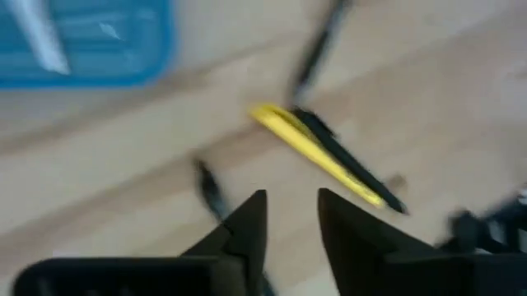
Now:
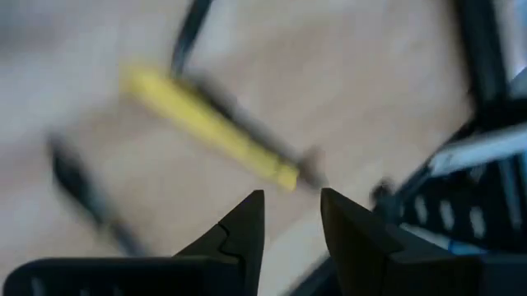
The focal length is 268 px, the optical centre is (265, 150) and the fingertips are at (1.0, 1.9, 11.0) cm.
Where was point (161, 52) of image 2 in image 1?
[281, 89]
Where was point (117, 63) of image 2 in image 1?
[245, 100]
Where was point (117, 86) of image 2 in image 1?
[243, 118]
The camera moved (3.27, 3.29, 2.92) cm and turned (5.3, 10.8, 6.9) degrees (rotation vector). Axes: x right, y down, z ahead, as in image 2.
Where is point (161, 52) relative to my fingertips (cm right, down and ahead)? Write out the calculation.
Match in image 1: (281, 89)
Lens distortion: small
With the camera's turn undone = (281, 89) rotated by (-5.3, -10.8, -6.9) degrees = (225, 116)
Disparity in x = 225 - 161 = 64 px
Pixels from centre = 225 - 265 = -40 px
Depth = (focal length × move right - pixels from centre × move ahead) / disparity = (268 × 3.27 - (-40) × 2.92) / 64 = (876.36 - (-116.8)) / 64 = 993.16 / 64 = 15.5 cm
Right of the camera ≈ -6.1 cm
Down from the camera ≈ -5.8 cm
Offset = (right, down, depth) - fingertips = (-6.1, -5.8, 15.5) - (1.0, 1.9, 11.0) = (-7.1, -7.7, 4.5) cm
Between the fingers? no
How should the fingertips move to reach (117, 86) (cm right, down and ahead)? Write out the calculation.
Match in image 1: (243, 118)
Lens distortion: small
With the camera's turn undone = (243, 118) rotated by (-5.3, -10.8, -6.9) degrees = (189, 148)
Disparity in x = 189 - 117 = 72 px
Pixels from centre = 189 - 265 = -76 px
Depth = (focal length × move right - pixels from centre × move ahead) / disparity = (268 × 3.27 - (-76) × 2.92) / 72 = (876.36 - (-221.92)) / 72 = 1098.28 / 72 = 15.3 cm
Right of the camera ≈ -8.6 cm
Down from the camera ≈ -3.7 cm
Offset = (right, down, depth) - fingertips = (-8.6, -3.7, 15.3) - (1.0, 1.9, 11.0) = (-9.6, -5.6, 4.3) cm
Between the fingers? no
